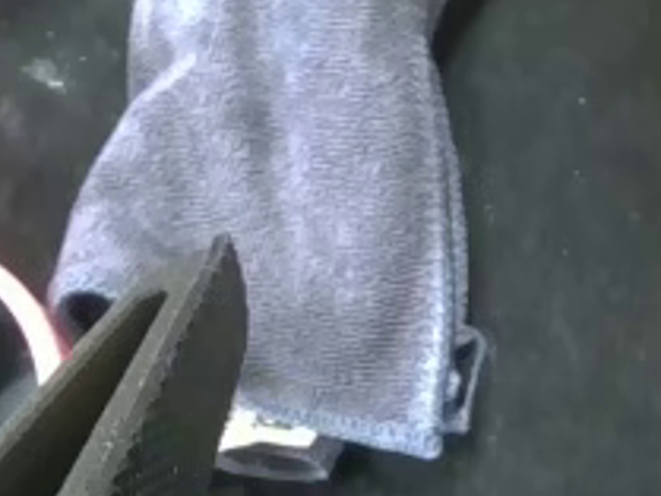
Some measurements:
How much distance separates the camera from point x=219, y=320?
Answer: 11.4 cm.
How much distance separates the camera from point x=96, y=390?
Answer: 10.0 cm.
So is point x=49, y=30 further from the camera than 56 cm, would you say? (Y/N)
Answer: N.
